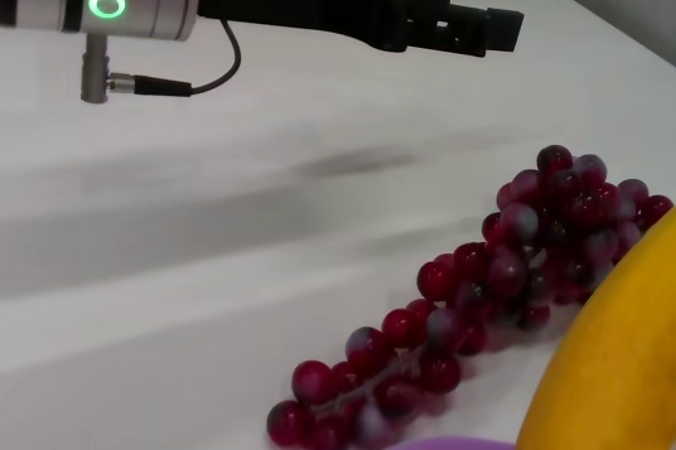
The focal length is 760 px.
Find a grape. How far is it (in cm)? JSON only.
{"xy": [290, 420], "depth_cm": 31.2}
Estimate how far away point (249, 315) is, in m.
0.37
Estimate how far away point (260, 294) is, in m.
0.39
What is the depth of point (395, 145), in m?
0.51
